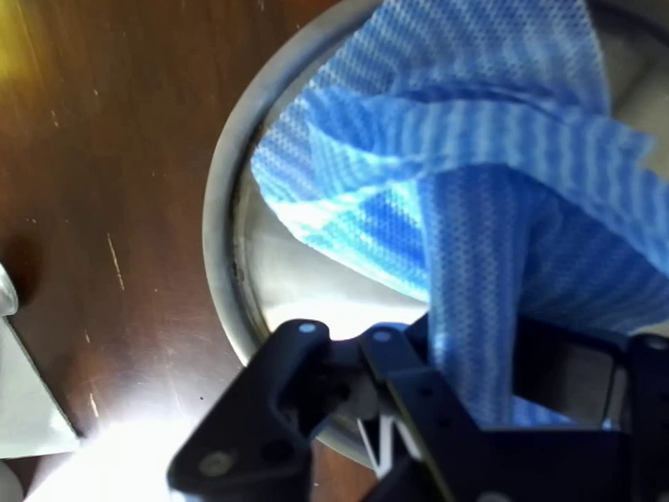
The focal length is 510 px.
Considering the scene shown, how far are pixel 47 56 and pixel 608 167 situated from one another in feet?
0.943

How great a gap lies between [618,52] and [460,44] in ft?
0.316

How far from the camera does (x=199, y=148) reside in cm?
28.2

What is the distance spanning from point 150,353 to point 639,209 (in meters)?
0.309

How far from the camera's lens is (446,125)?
12.8cm

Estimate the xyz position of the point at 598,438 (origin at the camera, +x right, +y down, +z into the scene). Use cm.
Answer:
(4.7, 3.4, 8.9)

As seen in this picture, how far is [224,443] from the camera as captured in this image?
0.299ft

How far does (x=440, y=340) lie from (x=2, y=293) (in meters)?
0.328

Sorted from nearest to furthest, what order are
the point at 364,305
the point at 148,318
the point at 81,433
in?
1. the point at 364,305
2. the point at 148,318
3. the point at 81,433

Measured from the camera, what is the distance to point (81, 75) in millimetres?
285

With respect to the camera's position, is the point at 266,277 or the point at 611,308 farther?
the point at 266,277

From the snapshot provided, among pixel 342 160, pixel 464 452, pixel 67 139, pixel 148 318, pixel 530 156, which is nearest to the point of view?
pixel 464 452

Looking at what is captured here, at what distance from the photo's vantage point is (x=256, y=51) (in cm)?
25.5

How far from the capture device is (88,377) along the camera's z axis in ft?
1.215

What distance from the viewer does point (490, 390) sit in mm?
123

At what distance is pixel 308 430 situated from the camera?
0.388 ft

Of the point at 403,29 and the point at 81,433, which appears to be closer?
the point at 403,29

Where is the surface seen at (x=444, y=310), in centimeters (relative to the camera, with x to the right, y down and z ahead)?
(2.7, 1.5, 12.5)

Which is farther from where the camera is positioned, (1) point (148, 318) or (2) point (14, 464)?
(2) point (14, 464)

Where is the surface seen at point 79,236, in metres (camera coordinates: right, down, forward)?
(-0.156, -0.009, 0.326)

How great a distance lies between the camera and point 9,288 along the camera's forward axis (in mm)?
342

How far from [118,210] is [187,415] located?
0.148 metres

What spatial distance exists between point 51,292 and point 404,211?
29.3 centimetres
